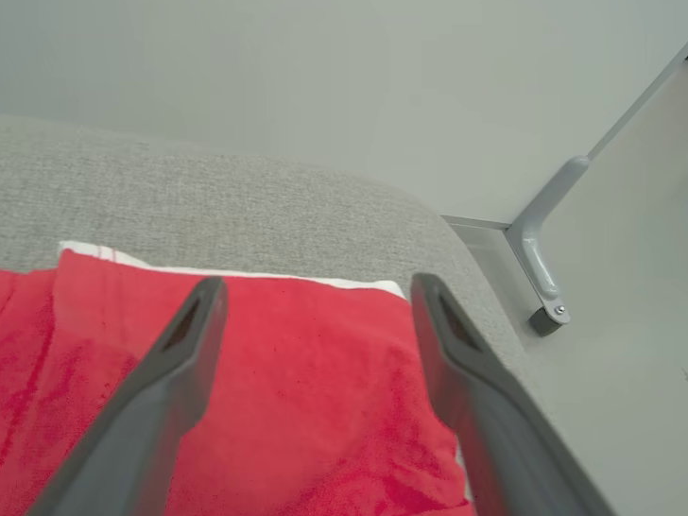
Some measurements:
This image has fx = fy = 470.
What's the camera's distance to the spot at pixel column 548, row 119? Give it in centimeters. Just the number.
72.6

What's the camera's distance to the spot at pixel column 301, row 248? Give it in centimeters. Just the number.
24.6

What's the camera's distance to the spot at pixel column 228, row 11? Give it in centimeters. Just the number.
48.8

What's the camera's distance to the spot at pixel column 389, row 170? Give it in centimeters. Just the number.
72.8

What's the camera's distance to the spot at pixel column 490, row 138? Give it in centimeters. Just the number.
73.5

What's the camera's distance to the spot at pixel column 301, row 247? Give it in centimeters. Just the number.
24.7

